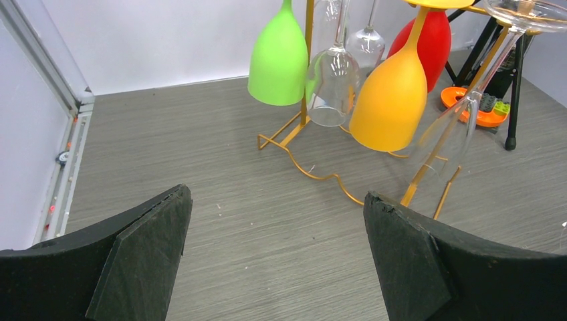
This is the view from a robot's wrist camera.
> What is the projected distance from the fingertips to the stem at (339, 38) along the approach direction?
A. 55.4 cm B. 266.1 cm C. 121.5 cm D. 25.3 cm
D.
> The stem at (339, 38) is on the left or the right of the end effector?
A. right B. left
A.
